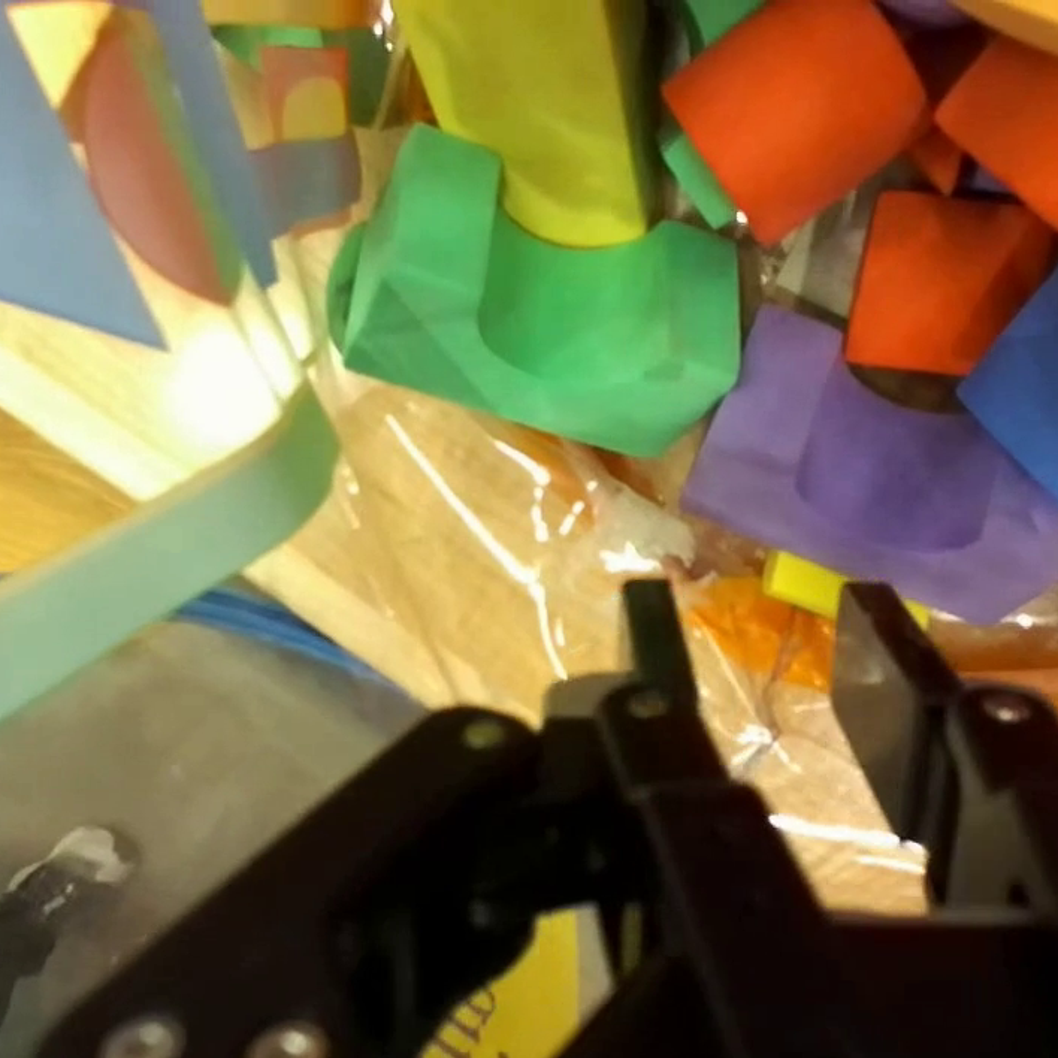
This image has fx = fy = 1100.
> If a cloth were dragged sideways across the view toward the right, which would be the final one it met, the green arch block @ (580, 341) or the purple block @ (865, 483)?
the purple block
> Trimming the image from the top edge downward, which of the purple block @ (865, 483) or the orange block @ (958, 256) stays visible longer?
the purple block
> Which of the purple block @ (865, 483) or the orange block @ (958, 256) sits with a smaller gap to the image's lower border?
the purple block
> If I exchange the positions of the orange block @ (958, 256) and the green arch block @ (580, 341), which way does the green arch block @ (580, 341) travel in this photo, left or right?
right
> Suppose the picture is shown in a mirror. Does the orange block @ (958, 256) then appear on the left?
yes
